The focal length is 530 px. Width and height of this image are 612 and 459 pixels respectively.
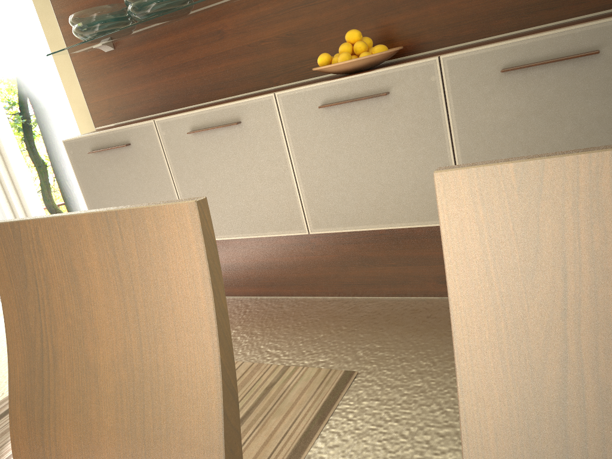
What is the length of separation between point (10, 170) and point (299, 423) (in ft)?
9.60

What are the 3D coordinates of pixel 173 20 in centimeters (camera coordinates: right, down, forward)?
(-59, -93, 236)

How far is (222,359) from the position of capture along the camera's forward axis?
1.71 feet

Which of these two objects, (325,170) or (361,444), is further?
(325,170)

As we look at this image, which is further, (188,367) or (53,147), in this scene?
(53,147)

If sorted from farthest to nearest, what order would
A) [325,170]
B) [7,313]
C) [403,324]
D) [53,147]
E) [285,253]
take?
[53,147]
[285,253]
[403,324]
[325,170]
[7,313]

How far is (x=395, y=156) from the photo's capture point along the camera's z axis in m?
1.85

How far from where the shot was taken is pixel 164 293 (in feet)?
1.79

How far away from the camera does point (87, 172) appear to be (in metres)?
2.58

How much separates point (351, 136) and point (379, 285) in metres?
0.86

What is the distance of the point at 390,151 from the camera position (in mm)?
1851

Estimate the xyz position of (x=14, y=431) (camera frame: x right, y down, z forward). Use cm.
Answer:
(-38, 26, 68)

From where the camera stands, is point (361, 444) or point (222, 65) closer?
point (361, 444)

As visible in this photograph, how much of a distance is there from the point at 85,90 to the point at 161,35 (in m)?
0.63

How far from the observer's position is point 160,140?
2.30m

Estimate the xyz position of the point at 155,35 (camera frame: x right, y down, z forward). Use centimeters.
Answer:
(-72, -92, 252)

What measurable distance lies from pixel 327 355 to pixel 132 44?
176cm

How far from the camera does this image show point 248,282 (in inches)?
112

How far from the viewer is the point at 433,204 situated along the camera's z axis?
6.08ft

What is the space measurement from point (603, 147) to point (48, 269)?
1.92ft

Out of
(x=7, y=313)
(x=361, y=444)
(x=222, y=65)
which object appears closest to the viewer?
(x=7, y=313)

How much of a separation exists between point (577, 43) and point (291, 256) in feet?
5.16

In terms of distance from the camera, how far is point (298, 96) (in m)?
1.93
